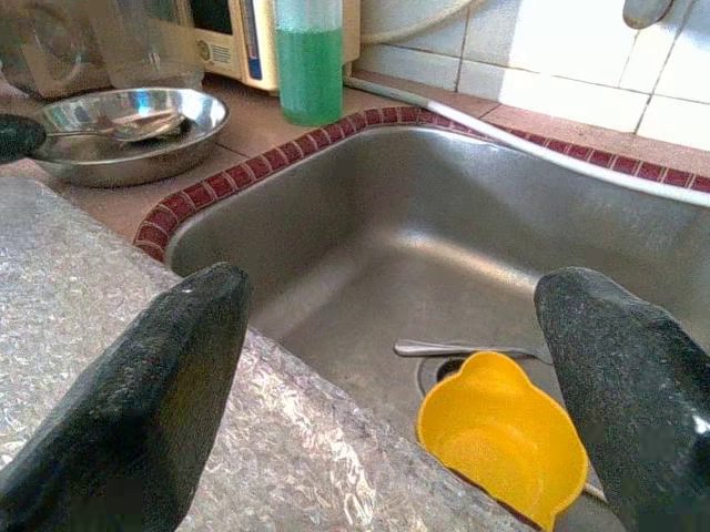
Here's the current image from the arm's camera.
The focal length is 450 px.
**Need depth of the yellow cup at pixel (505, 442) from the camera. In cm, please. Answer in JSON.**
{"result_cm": 31.7}

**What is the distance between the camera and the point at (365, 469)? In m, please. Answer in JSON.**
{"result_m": 0.142}

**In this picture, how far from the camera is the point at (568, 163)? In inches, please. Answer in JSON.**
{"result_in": 15.1}

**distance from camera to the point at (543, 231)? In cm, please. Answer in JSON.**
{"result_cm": 42.6}

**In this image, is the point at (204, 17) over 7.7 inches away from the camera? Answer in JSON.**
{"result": true}

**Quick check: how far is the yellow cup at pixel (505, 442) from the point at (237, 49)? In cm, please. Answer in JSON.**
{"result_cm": 42.1}

